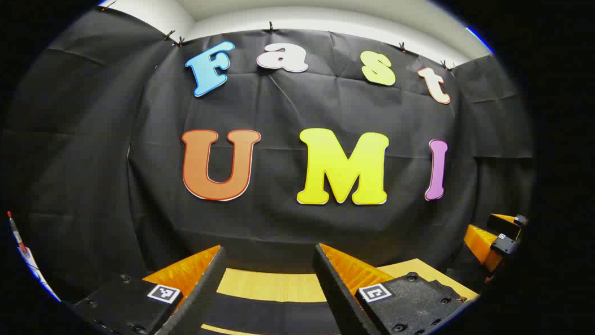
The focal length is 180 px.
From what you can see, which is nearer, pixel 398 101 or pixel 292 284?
pixel 292 284

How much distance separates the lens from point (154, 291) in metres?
0.040

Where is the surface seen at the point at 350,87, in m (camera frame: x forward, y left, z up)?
(0.661, -0.227, 0.370)

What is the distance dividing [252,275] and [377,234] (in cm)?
51.6

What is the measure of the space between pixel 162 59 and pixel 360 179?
112.4cm

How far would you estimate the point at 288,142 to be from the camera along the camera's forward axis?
634 mm

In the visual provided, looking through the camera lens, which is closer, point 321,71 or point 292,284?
point 292,284

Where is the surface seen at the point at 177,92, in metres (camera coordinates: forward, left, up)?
(0.608, 0.509, 0.391)

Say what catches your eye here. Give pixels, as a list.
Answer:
- light wooden table [422,271]

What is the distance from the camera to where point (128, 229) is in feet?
1.568

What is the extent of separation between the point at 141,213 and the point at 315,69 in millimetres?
1026

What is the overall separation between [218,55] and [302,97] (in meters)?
0.471

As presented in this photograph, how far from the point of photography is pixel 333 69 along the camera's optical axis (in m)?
0.665

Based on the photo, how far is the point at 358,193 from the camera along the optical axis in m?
0.614

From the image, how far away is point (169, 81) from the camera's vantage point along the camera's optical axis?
0.597 metres

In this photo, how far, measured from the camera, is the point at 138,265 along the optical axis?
17.99 inches

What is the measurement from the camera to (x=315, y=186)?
0.604 meters
